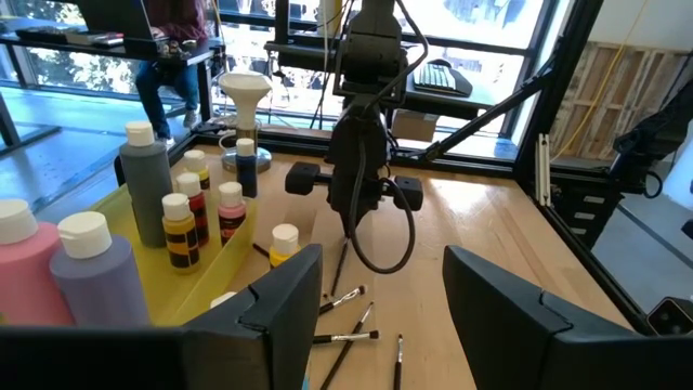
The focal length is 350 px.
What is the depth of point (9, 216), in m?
0.238
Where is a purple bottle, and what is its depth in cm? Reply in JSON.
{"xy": [92, 263], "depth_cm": 24.2}
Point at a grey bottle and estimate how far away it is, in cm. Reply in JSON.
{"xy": [143, 152], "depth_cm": 40.3}
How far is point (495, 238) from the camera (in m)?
0.575
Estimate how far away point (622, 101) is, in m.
3.109
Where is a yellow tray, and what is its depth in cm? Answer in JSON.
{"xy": [171, 288], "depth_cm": 40.8}
